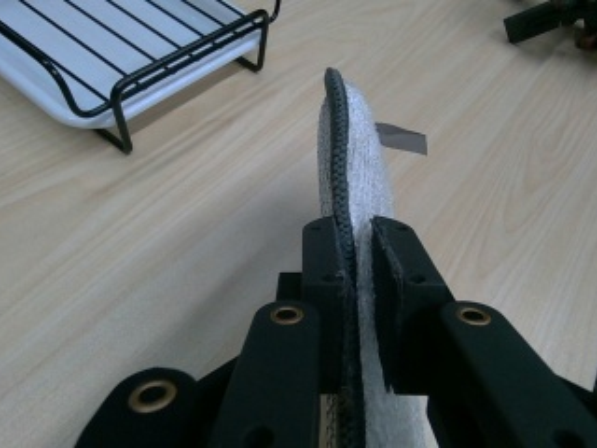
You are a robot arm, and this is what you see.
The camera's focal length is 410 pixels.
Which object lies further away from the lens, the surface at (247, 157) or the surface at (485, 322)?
The surface at (247, 157).
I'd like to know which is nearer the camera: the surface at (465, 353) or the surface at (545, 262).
The surface at (465, 353).
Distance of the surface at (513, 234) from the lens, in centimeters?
~23.2 centimeters.
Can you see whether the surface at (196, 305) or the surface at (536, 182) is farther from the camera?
The surface at (536, 182).
